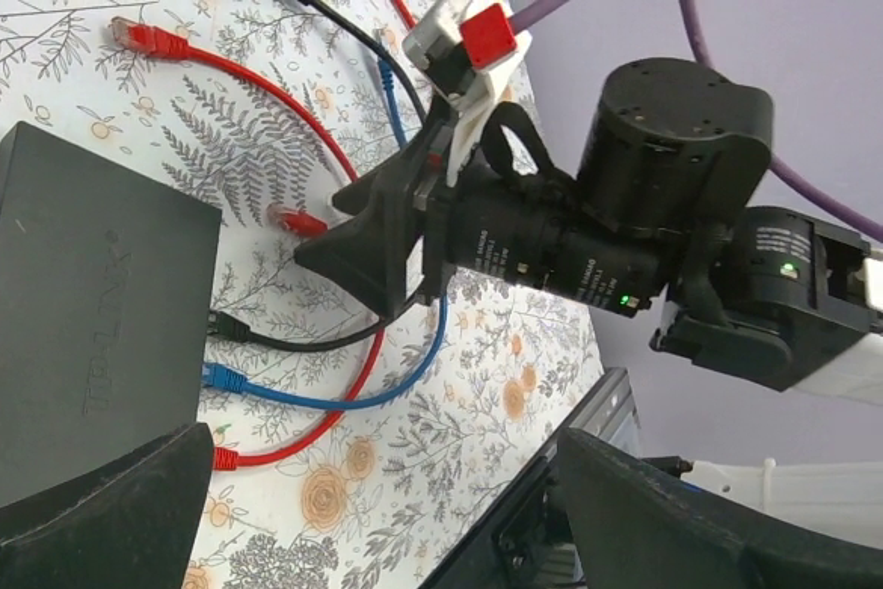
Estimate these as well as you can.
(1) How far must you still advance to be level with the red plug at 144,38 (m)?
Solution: 0.246
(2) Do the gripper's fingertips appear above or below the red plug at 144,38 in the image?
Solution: Below
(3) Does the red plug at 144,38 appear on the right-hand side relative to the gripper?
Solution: No
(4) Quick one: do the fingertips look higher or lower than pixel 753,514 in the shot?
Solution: Higher
